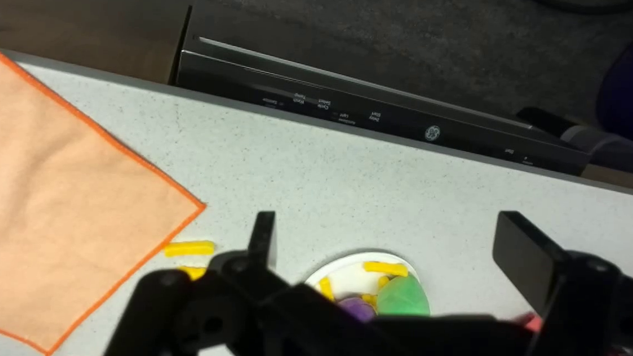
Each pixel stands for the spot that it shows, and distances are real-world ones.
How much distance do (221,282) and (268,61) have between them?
0.39 m

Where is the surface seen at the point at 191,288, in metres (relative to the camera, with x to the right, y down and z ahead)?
(-0.034, 0.030, 0.109)

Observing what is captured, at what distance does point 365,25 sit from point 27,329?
109.4 cm

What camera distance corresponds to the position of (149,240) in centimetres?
43.0

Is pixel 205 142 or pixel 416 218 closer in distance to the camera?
pixel 205 142

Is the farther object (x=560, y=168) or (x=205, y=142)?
(x=560, y=168)

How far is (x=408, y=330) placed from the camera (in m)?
0.09

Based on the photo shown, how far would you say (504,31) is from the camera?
52.27 inches

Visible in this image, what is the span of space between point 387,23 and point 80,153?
1.06 metres

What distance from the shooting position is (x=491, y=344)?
0.09 m

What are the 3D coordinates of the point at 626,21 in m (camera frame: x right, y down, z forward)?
(1.054, -0.532, 1.411)

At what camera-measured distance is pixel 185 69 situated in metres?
0.41

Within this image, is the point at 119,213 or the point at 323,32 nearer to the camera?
the point at 119,213

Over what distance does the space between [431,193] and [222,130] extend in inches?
10.25

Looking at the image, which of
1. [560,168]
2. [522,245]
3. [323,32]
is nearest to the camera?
[522,245]

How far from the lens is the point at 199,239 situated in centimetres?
44.8

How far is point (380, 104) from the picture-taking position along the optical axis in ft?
1.61

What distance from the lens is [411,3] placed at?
121.6cm

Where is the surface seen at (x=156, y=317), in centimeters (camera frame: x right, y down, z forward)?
(-3.7, 3.2, 9.3)

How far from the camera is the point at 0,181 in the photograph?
363 millimetres

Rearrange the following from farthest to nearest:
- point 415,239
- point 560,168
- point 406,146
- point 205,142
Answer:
point 560,168
point 415,239
point 406,146
point 205,142

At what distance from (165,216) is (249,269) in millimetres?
338

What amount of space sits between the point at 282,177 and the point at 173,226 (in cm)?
12.7
